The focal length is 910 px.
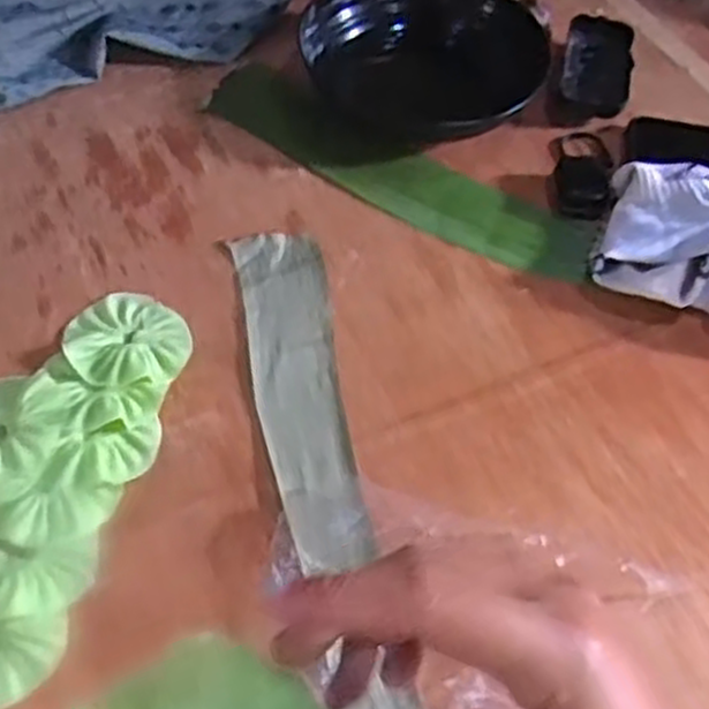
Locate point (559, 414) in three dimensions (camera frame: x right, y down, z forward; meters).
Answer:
(0.122, 0.035, 0.552)

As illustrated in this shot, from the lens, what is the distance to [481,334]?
58.3 cm

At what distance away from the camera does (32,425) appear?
1.607 ft

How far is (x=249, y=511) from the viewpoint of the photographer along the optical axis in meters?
0.484

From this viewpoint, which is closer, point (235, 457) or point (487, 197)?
point (235, 457)

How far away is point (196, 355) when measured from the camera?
540mm

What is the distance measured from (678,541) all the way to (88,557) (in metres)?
0.312

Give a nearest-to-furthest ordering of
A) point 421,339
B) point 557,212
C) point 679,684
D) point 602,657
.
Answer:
point 602,657
point 679,684
point 421,339
point 557,212

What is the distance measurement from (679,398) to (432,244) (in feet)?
0.603

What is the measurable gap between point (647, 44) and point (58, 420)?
56.2 cm

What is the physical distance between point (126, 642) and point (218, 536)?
0.067 m

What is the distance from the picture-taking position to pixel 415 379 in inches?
21.74

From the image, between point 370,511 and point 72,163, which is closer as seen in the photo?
point 370,511

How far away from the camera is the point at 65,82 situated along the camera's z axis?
67.0 cm

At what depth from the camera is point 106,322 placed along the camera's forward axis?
0.543 meters

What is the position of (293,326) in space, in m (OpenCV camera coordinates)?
(-0.038, -0.017, 0.563)

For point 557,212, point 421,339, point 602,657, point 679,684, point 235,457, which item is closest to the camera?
point 602,657

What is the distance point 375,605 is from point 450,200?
0.432 meters

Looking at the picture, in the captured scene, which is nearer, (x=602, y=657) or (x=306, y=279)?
(x=602, y=657)

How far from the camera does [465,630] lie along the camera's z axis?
0.252 m

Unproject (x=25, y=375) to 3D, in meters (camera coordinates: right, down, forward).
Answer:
(-0.186, 0.012, 0.514)

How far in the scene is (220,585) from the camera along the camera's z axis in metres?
0.458

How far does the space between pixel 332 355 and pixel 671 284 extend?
218 millimetres
